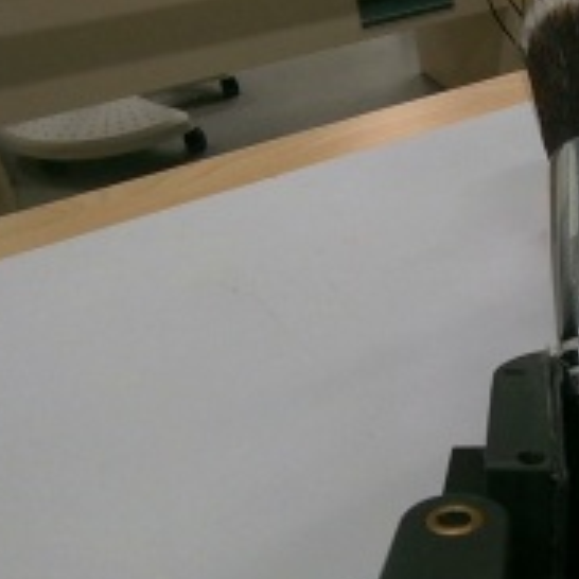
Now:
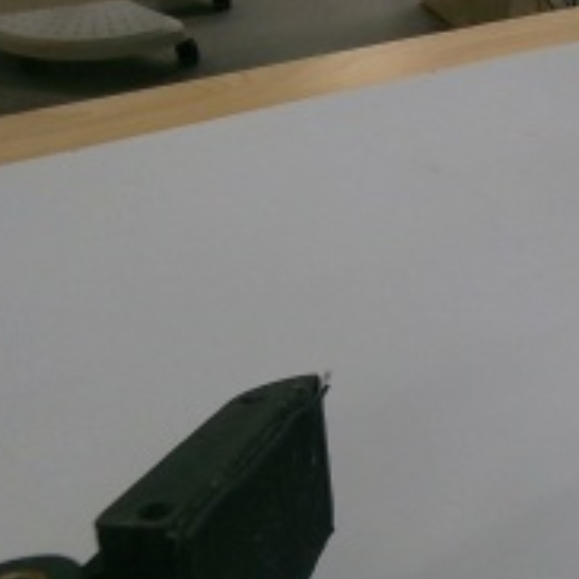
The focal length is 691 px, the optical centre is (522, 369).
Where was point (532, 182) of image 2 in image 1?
[331, 301]
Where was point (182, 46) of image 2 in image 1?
[190, 135]
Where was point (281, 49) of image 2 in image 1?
[283, 129]
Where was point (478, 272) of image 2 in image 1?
[233, 416]
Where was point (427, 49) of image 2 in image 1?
[295, 148]
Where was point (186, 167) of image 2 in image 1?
out of view
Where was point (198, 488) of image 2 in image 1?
on the gripper
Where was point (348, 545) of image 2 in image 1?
out of view
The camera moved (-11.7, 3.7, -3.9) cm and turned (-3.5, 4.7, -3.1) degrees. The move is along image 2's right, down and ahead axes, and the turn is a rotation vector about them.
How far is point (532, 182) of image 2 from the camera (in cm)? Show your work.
Match in image 1: (331, 301)
Lens distortion: small
Without the rotation = (331, 301) rotated by (3.5, -4.7, 3.1) degrees = (272, 243)
Parallax in x = 272 − 532 = -260 px
Pixels from centre = 272 − 522 = -250 px
Depth = (focal length × move right − pixels from centre × move ahead) / parallax = (691 × (-11.7) − (-250) × (-3.9)) / (-260) = (-8084.7 − 975) / (-260) = -9059.7 / (-260) = 34.8 cm
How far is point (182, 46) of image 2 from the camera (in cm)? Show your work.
Match in image 1: (190, 135)
Lens distortion: small
Without the rotation = (190, 135) rotated by (3.5, -4.7, 3.1) degrees = (123, 55)
Parallax in x = 123 − 182 = -59 px
Pixels from centre = 123 − 522 = -399 px
Depth = (focal length × move right − pixels from centre × move ahead) / parallax = (691 × (-11.7) − (-399) × (-3.9)) / (-59) = (-8084.7 − 1556.1) / (-59) = -9640.8 / (-59) = 163.4 cm
